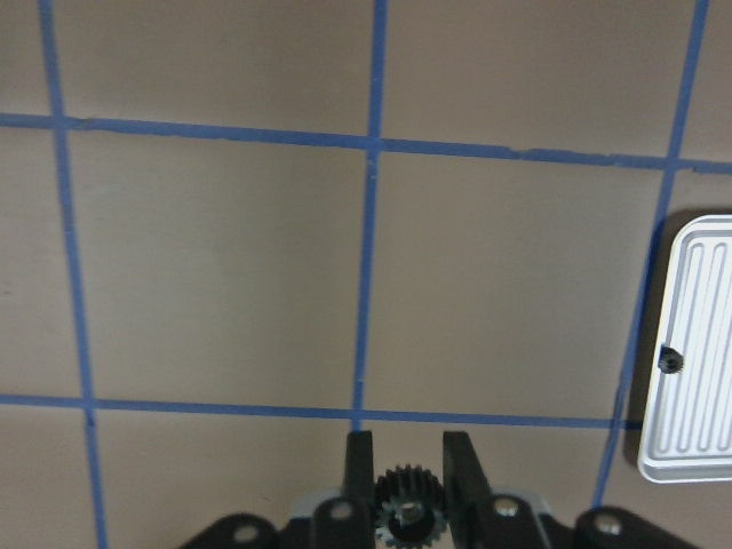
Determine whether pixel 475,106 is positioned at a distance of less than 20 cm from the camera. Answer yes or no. No
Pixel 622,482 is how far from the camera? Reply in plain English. From the viewpoint of this photo, pixel 622,482 is 51.4 cm away.
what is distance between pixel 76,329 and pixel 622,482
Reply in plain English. The distance separating pixel 76,329 and pixel 622,482 is roughly 52.2 cm.
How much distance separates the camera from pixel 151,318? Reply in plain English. From the viewpoint of this photo, pixel 151,318 is 45.1 cm away.
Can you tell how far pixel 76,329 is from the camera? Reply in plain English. In camera coordinates, pixel 76,329 has a depth of 45.2 cm.
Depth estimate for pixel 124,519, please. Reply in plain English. Looking through the camera, pixel 124,519 is about 51.1 cm away.
